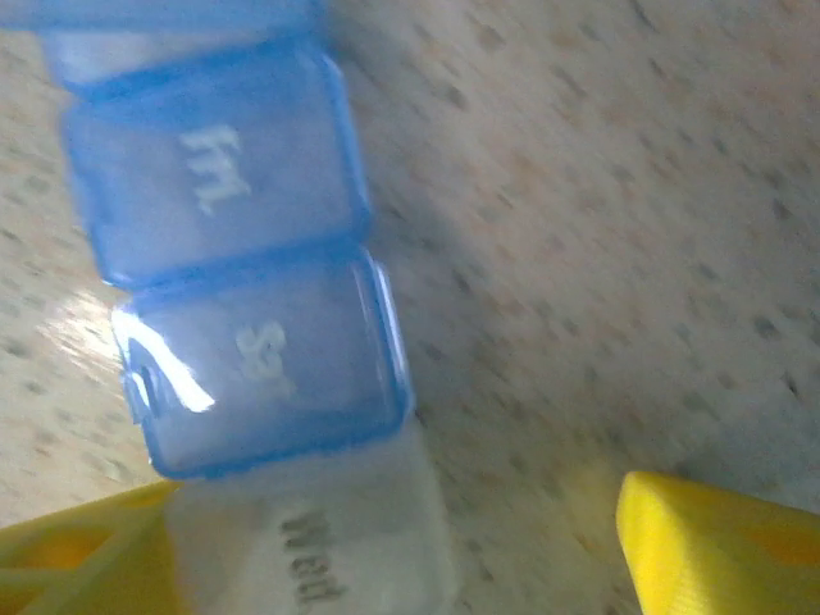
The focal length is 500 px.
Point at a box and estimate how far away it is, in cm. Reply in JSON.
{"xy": [237, 320], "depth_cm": 7.6}
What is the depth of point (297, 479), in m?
0.08
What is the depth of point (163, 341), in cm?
7.7
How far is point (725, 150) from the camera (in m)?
0.09
